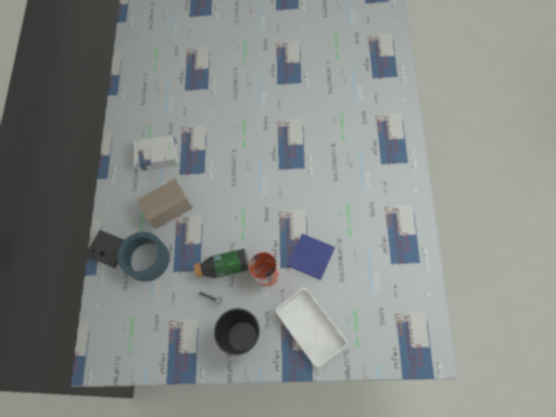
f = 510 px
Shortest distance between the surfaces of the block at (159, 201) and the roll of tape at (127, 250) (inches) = 1
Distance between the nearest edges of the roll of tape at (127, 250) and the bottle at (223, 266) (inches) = 3
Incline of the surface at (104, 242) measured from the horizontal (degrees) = 0
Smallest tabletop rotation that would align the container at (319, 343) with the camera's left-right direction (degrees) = 54
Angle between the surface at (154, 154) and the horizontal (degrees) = 0
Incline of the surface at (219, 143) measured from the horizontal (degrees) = 0
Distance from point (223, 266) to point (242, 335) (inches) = 6
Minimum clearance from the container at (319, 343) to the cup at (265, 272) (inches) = 2
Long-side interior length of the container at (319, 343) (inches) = 6
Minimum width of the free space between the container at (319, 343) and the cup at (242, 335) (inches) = 2
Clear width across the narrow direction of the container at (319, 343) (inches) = 3
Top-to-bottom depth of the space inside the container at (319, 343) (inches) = 1
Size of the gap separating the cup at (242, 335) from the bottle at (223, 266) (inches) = 4
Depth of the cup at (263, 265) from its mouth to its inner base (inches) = 3
